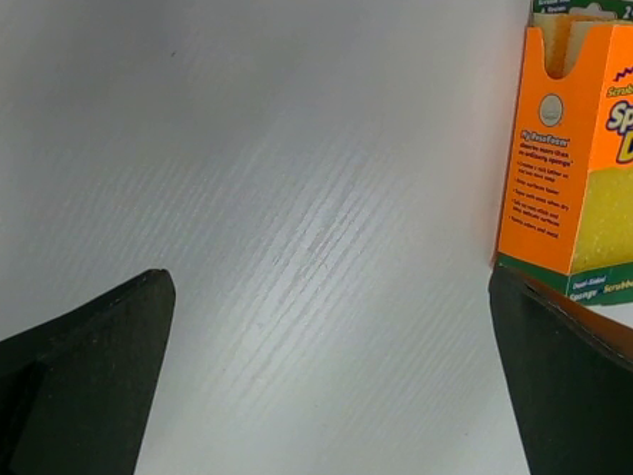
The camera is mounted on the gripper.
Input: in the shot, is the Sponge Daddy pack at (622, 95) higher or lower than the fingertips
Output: higher
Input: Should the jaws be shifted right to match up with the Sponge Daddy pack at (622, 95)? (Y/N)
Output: Y
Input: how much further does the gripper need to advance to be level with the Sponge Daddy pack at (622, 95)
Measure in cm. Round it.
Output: ~9 centimetres
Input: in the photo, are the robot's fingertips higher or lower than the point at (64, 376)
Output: higher
